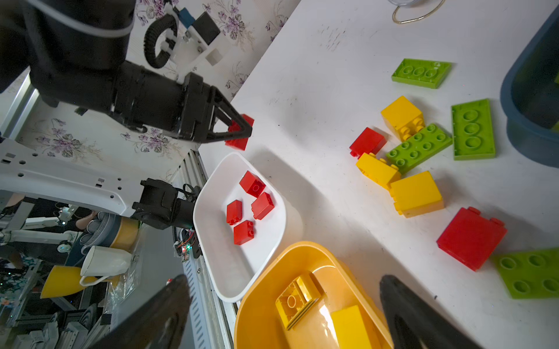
(1) Reading the photo left to right like a line of English text, do you come to the yellow brick at (402, 117) after or before the photo's centre?
A. before
B. after
Solution: B.
(2) If someone accidentally deleted half the image and the green brick at (472, 128) survived, which half went, right or left?
A. left
B. right
Solution: A.
(3) Would taping a card over the left half of the image leave the green brick at (472, 128) mostly uncovered?
A. no
B. yes
Solution: B.
